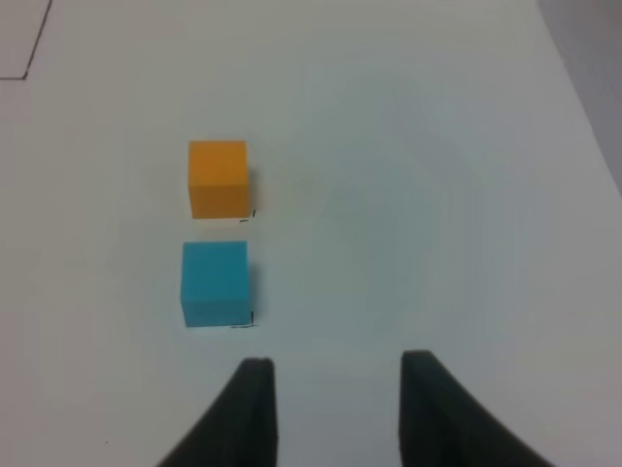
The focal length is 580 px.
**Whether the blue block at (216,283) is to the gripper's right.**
no

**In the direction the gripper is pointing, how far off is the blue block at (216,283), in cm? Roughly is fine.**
~22 cm

